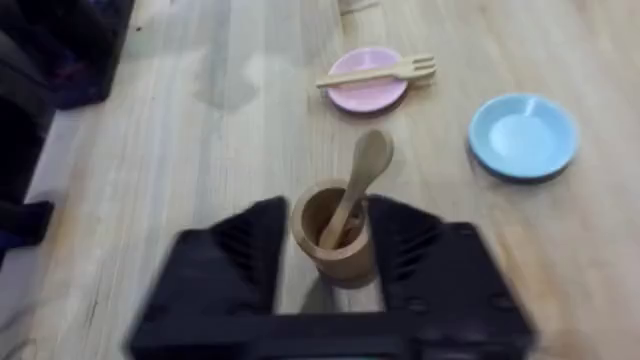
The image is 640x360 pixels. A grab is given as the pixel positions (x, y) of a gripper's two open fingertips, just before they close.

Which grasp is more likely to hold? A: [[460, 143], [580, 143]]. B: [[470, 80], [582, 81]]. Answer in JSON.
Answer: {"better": "A", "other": "misses"}

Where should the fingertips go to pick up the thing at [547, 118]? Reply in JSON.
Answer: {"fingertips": [[465, 122], [578, 160]]}

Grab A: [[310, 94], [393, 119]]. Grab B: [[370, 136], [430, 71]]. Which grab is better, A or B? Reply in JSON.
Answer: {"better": "A", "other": "finger_hits_object"}

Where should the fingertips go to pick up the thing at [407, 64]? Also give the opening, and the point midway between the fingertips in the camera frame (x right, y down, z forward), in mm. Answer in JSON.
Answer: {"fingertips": [[361, 122], [402, 53]], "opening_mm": 90, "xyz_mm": [57, -85, 353]}

